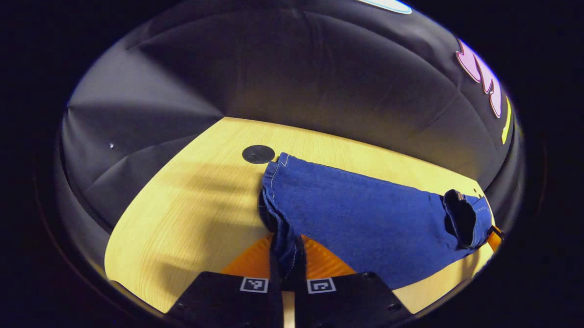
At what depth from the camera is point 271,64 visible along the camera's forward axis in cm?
21.6

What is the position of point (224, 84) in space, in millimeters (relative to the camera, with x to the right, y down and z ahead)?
(-134, -183, 255)

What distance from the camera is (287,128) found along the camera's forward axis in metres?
0.33

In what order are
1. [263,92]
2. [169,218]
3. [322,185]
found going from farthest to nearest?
1. [263,92]
2. [322,185]
3. [169,218]

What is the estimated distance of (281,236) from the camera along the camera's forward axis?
0.428 ft

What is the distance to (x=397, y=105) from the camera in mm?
235

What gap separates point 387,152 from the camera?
0.32 metres

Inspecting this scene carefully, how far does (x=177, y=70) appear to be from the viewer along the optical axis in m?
0.21

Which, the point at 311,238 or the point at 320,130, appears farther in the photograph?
the point at 320,130

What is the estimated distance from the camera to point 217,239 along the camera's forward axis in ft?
0.42

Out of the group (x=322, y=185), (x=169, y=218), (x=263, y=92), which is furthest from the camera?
(x=263, y=92)

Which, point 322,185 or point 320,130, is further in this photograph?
point 320,130

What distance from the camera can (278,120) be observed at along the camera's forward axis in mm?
339

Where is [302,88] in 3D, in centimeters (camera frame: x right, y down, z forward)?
(1.9, -15.6, 25.3)

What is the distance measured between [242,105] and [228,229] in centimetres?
28.1

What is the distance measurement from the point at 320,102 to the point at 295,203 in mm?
216

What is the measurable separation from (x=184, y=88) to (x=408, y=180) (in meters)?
0.53

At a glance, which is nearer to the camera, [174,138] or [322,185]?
[322,185]

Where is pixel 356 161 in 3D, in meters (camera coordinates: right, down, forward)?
(0.119, -0.007, 0.273)

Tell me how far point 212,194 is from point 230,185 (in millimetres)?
28

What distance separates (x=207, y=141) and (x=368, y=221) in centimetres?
29.8

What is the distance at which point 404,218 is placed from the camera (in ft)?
0.57

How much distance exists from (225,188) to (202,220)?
2.25 inches
